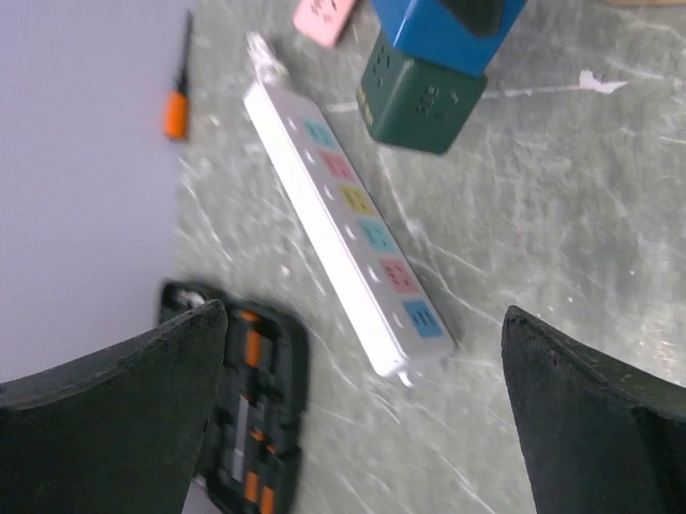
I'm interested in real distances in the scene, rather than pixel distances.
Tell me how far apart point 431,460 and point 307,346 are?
176 mm

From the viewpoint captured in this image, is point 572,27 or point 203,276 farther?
point 203,276

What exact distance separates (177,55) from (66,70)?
0.151 m

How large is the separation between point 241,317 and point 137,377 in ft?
1.466

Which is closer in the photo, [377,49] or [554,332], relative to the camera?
[554,332]

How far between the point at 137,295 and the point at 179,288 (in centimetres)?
8.7

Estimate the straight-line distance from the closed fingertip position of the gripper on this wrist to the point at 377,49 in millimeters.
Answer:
186

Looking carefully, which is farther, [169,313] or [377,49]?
[169,313]

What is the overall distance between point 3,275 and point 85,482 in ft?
2.023

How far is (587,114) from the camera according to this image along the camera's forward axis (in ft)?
1.010

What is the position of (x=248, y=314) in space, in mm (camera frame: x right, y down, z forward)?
(-106, 65, 534)

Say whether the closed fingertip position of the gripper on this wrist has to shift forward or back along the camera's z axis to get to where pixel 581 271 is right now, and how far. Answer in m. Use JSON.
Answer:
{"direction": "forward", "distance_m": 0.160}

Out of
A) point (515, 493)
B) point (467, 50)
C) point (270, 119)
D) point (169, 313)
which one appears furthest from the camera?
point (169, 313)

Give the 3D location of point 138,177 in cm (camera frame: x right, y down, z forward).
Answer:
(-28.7, -11.3, 68.0)

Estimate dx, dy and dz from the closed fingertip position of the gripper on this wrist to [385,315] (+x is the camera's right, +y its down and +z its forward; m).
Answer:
(0.025, 0.024, 0.187)

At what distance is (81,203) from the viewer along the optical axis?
0.634 m

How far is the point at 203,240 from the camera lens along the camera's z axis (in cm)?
66.3

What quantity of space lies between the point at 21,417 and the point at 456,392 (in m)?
0.352

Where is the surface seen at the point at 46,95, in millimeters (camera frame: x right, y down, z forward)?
(-357, -195, 589)

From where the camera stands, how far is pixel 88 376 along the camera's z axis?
0.090 metres

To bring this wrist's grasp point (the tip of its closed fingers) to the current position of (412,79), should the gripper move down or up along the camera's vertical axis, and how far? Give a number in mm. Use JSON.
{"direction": "up", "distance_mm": 115}

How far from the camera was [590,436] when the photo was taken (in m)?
0.081

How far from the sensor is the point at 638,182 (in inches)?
11.23

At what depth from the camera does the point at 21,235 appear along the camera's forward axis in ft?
1.943

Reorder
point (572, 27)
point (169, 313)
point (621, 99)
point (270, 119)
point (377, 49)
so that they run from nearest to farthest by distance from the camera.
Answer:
point (377, 49) < point (621, 99) < point (572, 27) < point (270, 119) < point (169, 313)

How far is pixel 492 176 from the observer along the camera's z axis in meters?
0.358

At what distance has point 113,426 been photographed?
3.57 inches
